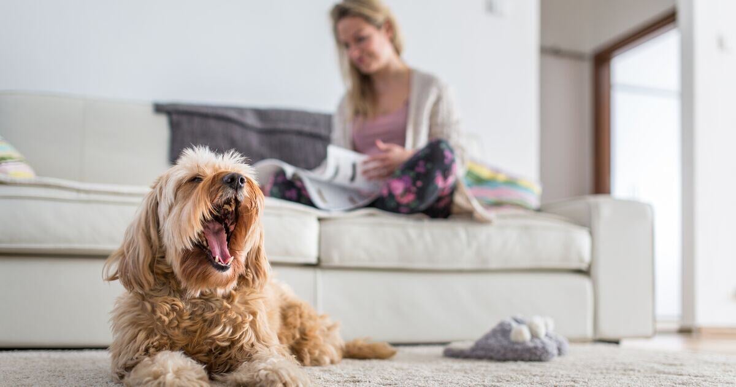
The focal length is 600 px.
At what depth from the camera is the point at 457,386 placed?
1.23 m

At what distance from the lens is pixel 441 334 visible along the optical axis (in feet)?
7.19

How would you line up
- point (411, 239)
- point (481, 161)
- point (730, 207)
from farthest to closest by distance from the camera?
point (730, 207) → point (481, 161) → point (411, 239)

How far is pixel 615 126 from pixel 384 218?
15.2ft

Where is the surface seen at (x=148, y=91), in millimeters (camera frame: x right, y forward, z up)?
(-1176, 3213, 544)

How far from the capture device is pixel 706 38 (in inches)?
151

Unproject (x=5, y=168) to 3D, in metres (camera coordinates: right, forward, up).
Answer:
(-1.24, 2.04, 0.09)

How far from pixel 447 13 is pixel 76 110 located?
2.31 meters

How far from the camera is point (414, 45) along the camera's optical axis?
12.6 feet

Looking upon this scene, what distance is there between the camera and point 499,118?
3.96m

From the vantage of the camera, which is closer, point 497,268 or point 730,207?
point 497,268

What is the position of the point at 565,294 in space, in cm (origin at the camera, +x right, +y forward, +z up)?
(78, 236, -40)

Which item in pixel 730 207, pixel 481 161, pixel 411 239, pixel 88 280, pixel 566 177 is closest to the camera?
pixel 88 280

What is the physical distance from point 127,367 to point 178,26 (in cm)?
252

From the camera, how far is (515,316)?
221cm

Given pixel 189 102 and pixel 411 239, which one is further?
pixel 189 102

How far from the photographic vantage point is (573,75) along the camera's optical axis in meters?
6.13

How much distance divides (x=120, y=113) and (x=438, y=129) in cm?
148

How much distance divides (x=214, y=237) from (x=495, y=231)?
1340 millimetres

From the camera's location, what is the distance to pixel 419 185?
2.21m

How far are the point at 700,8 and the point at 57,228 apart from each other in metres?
3.93

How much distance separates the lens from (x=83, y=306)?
1822 mm
